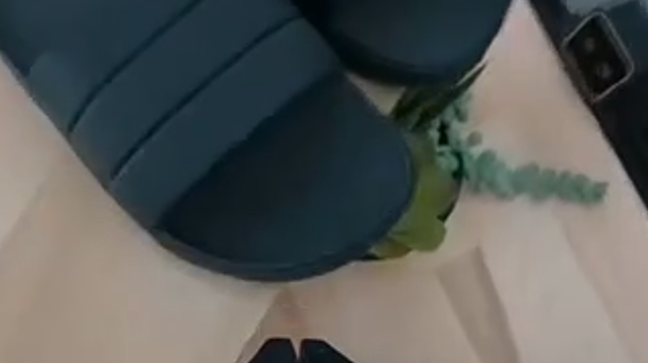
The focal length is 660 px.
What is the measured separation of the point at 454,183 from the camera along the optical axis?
1.193 feet

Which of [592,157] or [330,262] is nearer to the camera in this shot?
[330,262]

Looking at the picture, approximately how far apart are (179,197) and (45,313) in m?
0.089

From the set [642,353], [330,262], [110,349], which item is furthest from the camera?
[642,353]

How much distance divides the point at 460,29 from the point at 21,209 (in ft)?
0.608

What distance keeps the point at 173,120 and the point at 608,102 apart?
31.3cm

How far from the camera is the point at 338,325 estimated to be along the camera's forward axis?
1.312 ft

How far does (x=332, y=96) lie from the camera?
9.03 inches

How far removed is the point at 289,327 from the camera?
397mm

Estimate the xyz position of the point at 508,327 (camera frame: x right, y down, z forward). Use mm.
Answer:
(111, 89, 406)

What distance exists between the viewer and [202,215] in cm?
21.7

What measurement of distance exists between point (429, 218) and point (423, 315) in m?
0.085

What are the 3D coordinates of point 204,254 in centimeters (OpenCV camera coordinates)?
(-4.0, 2.4, 21.4)

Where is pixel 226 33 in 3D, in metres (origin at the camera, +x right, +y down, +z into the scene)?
(-0.033, -0.048, 0.221)

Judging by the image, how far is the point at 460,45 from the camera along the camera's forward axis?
246mm

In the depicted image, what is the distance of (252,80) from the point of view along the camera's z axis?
218 millimetres

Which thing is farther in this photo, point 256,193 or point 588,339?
point 588,339

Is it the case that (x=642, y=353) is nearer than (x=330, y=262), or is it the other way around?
(x=330, y=262)

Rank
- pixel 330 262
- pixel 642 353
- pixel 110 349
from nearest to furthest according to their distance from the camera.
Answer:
pixel 330 262
pixel 110 349
pixel 642 353

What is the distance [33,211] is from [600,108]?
1.141 feet

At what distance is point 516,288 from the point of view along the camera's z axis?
0.413m

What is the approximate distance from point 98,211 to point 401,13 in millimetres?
141

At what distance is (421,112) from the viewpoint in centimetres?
35.6
